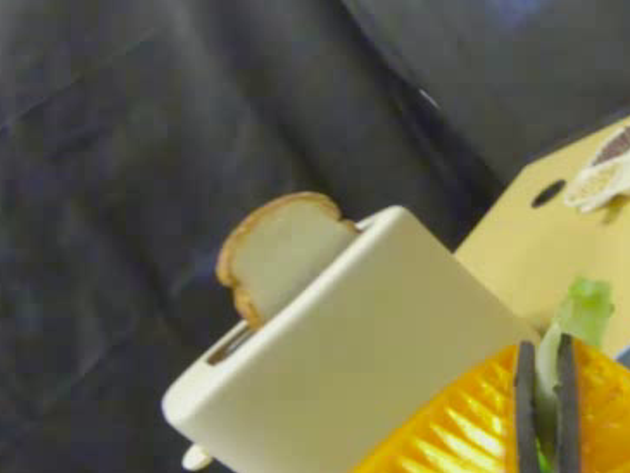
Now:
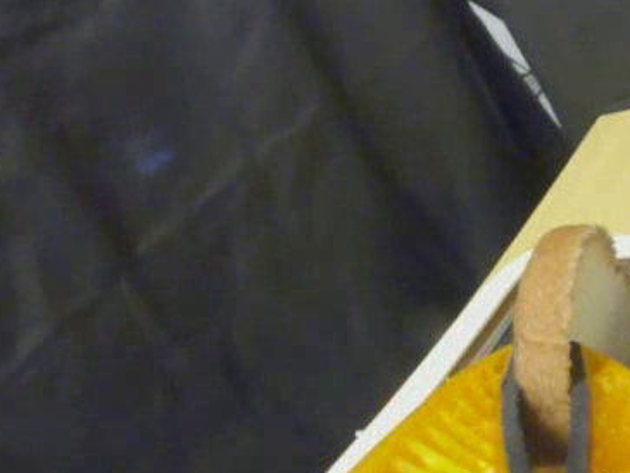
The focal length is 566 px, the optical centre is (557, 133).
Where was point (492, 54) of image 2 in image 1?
[445, 132]
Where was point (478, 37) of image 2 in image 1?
[431, 119]
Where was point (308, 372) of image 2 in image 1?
hidden
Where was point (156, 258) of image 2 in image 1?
[181, 297]
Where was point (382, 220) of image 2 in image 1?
hidden
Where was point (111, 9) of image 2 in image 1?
[133, 117]
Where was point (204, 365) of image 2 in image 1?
hidden
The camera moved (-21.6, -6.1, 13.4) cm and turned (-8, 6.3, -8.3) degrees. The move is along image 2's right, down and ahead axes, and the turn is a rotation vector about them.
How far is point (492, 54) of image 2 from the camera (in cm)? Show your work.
Same point in image 1: (445, 132)
Lens distortion: too large to triangulate
Depth by eye ≈ 89.8 cm
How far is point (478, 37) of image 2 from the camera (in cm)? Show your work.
Same point in image 1: (431, 119)
Lens distortion: too large to triangulate
Depth by eye ≈ 88.0 cm
